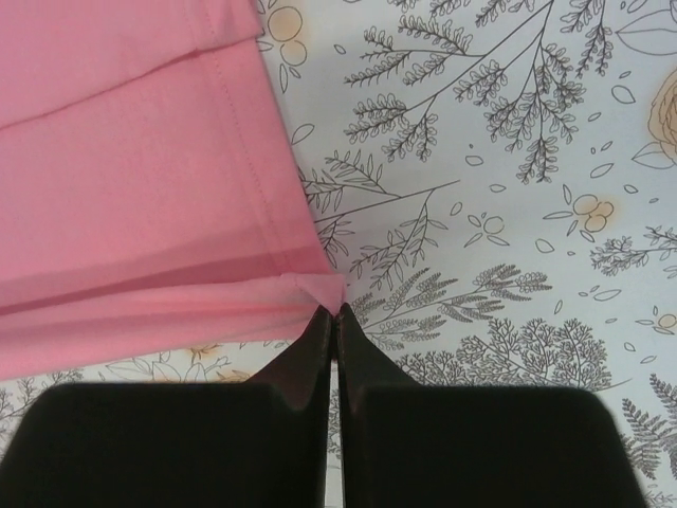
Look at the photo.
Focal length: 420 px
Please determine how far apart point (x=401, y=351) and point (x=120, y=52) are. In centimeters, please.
I'd say 17.5 cm.
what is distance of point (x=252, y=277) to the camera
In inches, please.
The depth is 7.5 in.
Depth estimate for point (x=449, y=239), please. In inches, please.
I'd estimate 7.0 in.
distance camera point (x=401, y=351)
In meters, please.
Estimated at 0.203 m.
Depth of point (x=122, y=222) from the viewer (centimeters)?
18.6 cm or so.
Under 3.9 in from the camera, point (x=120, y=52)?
No
